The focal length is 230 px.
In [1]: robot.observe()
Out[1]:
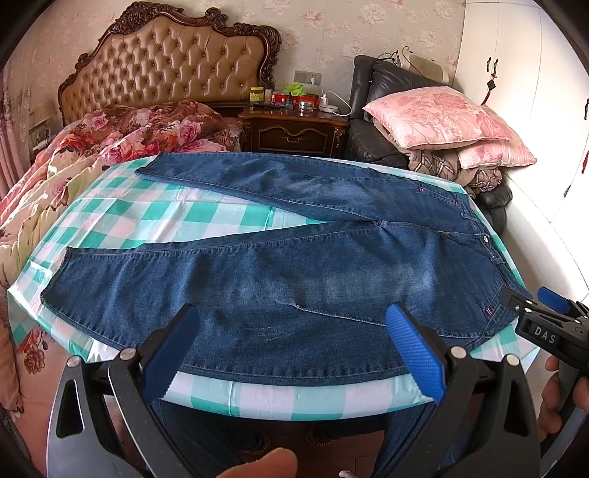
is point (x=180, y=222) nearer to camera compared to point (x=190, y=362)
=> no
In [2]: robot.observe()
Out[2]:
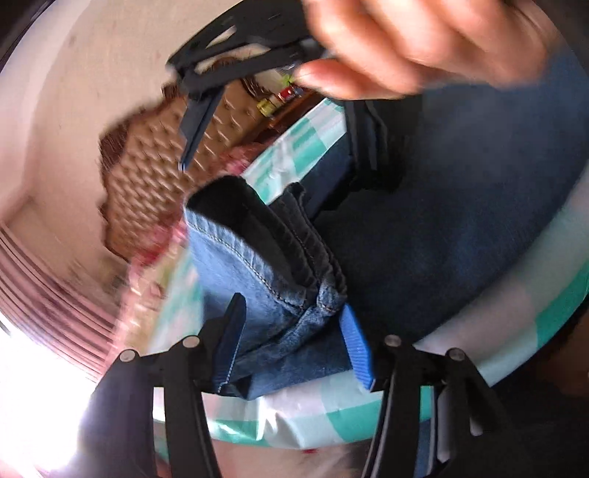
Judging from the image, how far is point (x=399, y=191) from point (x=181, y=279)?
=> about 46.2 cm
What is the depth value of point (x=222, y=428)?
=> about 13.3 cm
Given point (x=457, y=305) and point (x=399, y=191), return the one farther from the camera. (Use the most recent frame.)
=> point (x=399, y=191)
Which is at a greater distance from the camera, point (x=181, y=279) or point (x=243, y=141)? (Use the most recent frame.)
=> point (x=243, y=141)
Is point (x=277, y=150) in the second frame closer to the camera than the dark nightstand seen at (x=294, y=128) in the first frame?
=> yes
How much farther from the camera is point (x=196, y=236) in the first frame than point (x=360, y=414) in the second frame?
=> 27.8 cm
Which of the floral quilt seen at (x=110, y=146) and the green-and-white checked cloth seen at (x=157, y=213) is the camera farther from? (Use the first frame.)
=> the floral quilt
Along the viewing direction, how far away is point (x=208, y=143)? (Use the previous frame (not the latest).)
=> about 96.9 cm
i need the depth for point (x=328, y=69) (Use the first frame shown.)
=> about 116.5 cm
